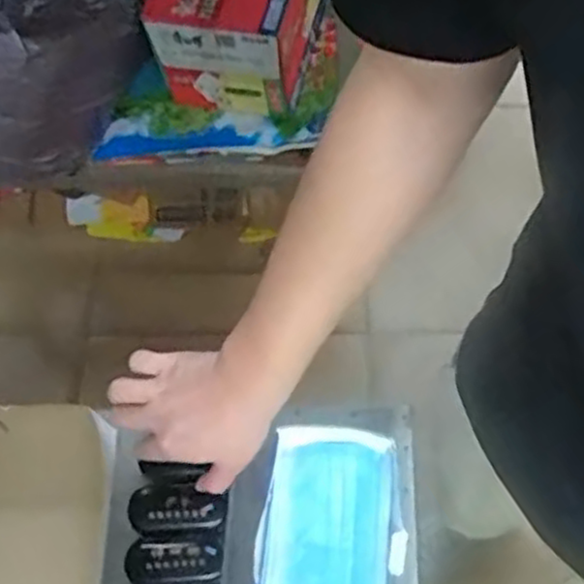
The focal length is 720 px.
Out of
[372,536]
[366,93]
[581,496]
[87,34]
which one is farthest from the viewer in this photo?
[87,34]

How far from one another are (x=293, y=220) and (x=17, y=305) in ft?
4.065

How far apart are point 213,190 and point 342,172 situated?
1162mm

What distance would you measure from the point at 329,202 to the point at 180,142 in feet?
3.848

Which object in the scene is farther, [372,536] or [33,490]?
[33,490]

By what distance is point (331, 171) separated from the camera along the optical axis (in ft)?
1.489

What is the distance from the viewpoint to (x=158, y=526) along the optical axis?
0.600m

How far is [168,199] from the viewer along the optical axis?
5.294ft

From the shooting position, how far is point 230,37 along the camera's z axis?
1.437m

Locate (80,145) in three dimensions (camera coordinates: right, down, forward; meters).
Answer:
(-0.421, -0.285, 1.538)

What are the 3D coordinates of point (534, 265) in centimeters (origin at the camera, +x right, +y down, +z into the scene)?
(16.3, -1.7, 48.2)

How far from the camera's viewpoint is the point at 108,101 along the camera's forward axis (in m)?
1.507

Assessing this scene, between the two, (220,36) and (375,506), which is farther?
(220,36)

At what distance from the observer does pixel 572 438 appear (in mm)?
495

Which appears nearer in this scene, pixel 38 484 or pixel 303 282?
pixel 303 282

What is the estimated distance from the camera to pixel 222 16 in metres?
1.445

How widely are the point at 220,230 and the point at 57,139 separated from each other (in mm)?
367

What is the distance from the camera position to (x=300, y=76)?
5.262 feet

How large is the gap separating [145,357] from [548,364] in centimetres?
30.2

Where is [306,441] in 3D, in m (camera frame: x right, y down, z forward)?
(0.012, 0.126, 0.595)

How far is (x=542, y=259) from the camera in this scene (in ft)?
1.568

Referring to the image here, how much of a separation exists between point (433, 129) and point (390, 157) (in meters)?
0.029

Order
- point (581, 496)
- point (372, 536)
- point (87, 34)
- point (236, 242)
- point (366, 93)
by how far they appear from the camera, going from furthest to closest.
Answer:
point (236, 242) → point (87, 34) → point (372, 536) → point (581, 496) → point (366, 93)
